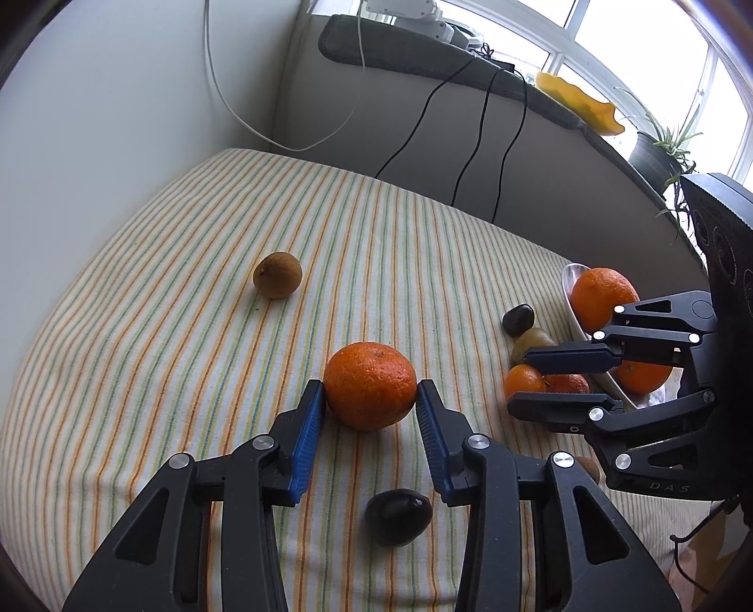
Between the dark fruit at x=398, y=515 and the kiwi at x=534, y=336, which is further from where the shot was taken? The kiwi.
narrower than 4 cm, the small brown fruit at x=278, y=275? Yes.
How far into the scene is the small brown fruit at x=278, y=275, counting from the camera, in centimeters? 14.7 cm.
